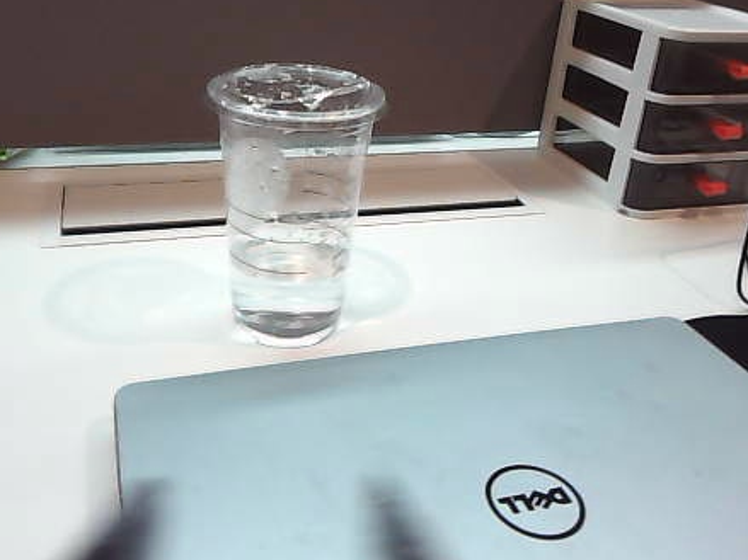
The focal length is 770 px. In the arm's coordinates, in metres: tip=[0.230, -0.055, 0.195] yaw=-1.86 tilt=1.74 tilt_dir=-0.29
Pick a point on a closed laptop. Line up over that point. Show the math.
Closed laptop: at (515, 470)
Where the gripper would land: below the image
Error right in the image ≈ 0.090 m
Error up in the image ≈ 0.199 m
Image right, in the arm's axes = (cos(yaw), sin(yaw)) = (cos(-1.86), sin(-1.86)) = (-0.285, -0.958)
Image up, in the arm's axes = (-sin(yaw), cos(yaw)) = (0.958, -0.285)
Move = error right × image right + error up × image up = 0.090 × (-0.285, -0.958) + 0.199 × (0.958, -0.285) = (0.165, -0.143) m
New position = tip + move = (0.230, -0.055) + (0.165, -0.143) = (0.395, -0.198) m
Length of the move = √(0.165² + (-0.143)²) = 0.218 m
Lined up already (within 0.02 m)? 0.218 ≥ 0.02, so no
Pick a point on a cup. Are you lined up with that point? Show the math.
Cup: at (295, 205)
Where the gripper would land: below the image
Error right in the image ≈ -0.012 m
Error up in the image ≈ 0.300 m
Image right, in the arm's axes = (cos(yaw), sin(yaw)) = (cos(-1.86), sin(-1.86)) = (-0.285, -0.958)
Image up, in the arm's axes = (-sin(yaw), cos(yaw)) = (0.958, -0.285)
Move = error right × image right + error up × image up = -0.012 × (-0.285, -0.958) + 0.300 × (0.958, -0.285) = (0.291, -0.074) m
New position = tip + move = (0.230, -0.055) + (0.291, -0.074) = (0.521, -0.129) m
Length of the move = √(0.291² + (-0.074)²) = 0.300 m
Lined up (within 0.02 m)? 0.300 ≥ 0.02, so no
